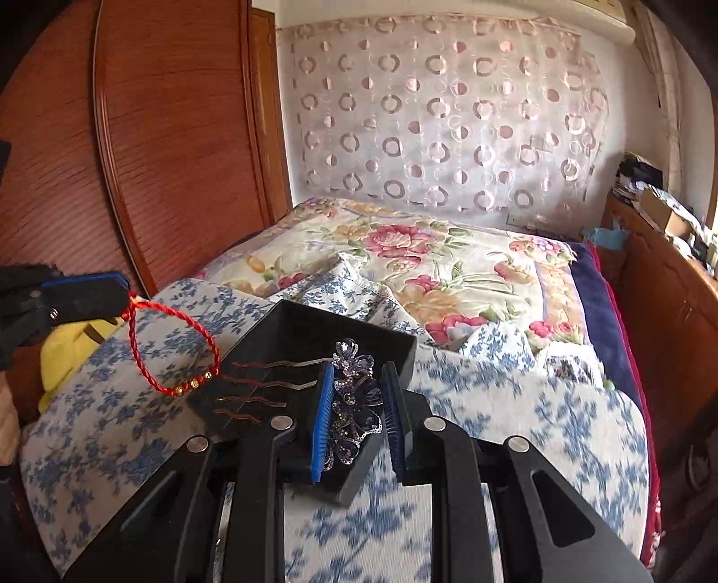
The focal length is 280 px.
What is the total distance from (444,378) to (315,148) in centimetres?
215.0

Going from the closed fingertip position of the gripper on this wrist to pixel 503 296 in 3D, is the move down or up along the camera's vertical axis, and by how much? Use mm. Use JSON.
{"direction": "up", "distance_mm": 55}

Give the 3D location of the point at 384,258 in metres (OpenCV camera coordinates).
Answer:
(0.095, -0.155, 0.971)

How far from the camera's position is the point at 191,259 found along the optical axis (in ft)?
3.035

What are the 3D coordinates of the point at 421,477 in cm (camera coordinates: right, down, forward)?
(1.8, 5.0, 6.6)

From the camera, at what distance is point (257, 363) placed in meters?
0.225

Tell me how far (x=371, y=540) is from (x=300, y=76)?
7.861ft

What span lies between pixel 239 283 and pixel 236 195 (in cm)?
52.2

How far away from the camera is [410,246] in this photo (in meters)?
1.033

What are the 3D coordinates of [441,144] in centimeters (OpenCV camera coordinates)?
(56.6, -106.4, 157.8)

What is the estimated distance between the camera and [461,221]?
1.855m

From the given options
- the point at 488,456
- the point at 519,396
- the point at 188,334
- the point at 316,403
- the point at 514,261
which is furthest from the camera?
the point at 514,261

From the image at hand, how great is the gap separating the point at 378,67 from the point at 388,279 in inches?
63.40

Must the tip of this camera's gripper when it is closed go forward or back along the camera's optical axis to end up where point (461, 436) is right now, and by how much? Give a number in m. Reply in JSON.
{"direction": "back", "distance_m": 0.058}

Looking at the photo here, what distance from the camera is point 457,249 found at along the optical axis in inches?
39.76

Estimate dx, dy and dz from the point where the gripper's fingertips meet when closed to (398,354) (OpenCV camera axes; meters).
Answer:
(0.030, 0.003, 0.075)

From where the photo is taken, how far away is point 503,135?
53.78 inches

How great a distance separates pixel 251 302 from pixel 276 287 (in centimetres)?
52.0

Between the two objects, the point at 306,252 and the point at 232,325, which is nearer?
the point at 232,325

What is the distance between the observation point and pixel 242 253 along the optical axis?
90.7 centimetres

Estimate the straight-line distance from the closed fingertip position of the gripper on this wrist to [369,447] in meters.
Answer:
0.053

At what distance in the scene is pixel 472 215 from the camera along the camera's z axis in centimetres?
179.7

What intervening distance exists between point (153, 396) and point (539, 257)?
123.0cm

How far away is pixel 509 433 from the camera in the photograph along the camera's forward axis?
0.597 ft

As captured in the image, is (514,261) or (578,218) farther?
(578,218)

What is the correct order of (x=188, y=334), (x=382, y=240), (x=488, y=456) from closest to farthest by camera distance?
(x=488, y=456) < (x=188, y=334) < (x=382, y=240)

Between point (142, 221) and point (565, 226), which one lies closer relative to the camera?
point (142, 221)
